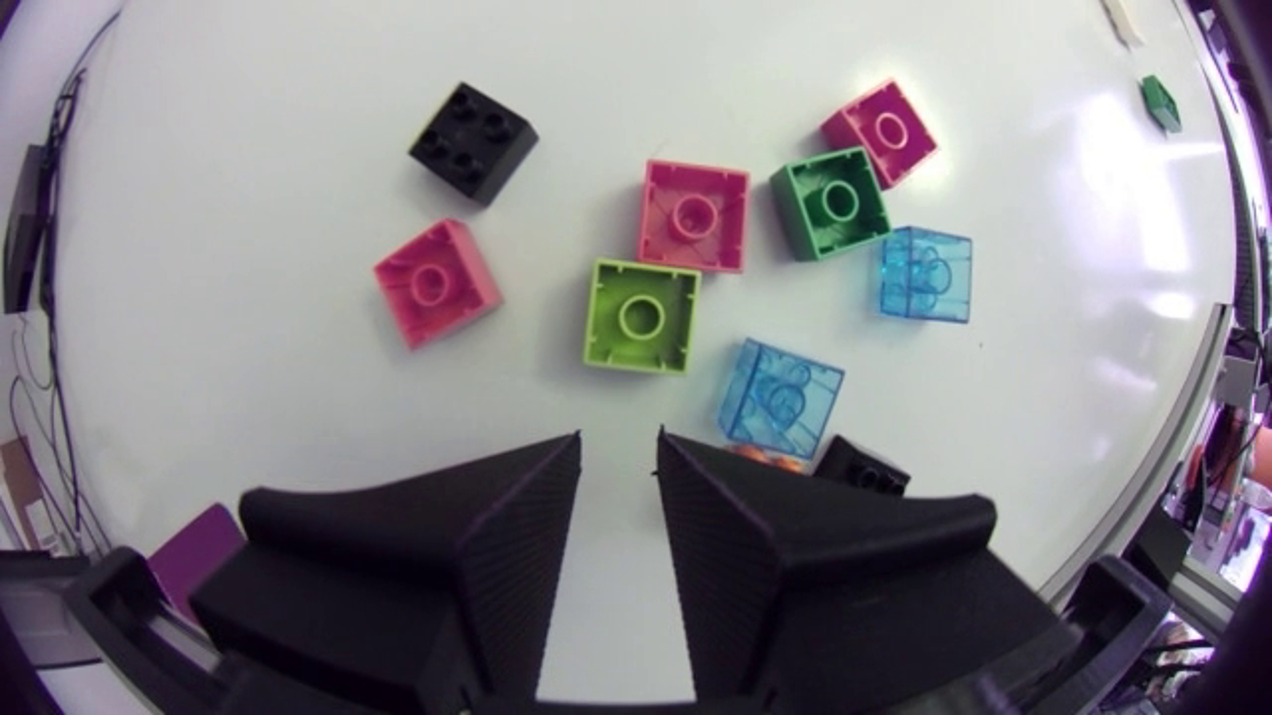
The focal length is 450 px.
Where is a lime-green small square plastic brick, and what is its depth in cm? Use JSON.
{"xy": [642, 304], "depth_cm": 13.5}
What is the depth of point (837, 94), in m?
0.144
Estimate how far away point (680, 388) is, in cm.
15.5
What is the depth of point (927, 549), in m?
0.039
